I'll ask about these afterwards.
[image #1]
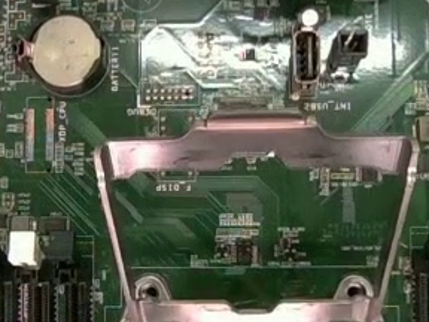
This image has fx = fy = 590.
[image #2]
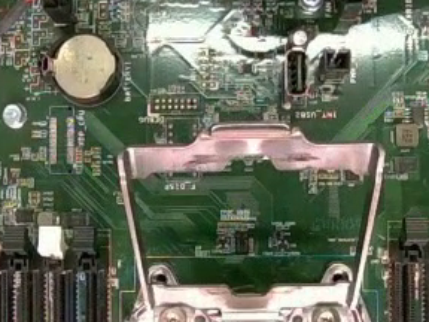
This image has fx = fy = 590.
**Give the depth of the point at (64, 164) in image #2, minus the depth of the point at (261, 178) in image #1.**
2.6 cm

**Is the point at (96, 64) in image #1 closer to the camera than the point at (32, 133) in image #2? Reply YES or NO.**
YES

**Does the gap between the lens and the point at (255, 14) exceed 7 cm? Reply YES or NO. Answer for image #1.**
YES

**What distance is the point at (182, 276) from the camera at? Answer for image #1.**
16.0 cm

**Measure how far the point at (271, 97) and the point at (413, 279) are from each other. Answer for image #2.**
7.1 cm

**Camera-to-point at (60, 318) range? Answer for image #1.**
15.7 cm

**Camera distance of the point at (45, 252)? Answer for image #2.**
16.8 cm

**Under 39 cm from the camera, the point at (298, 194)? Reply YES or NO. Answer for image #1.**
YES

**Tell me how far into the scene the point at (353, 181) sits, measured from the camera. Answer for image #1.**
16.1 cm

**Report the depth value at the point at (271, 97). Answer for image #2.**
18.8 cm

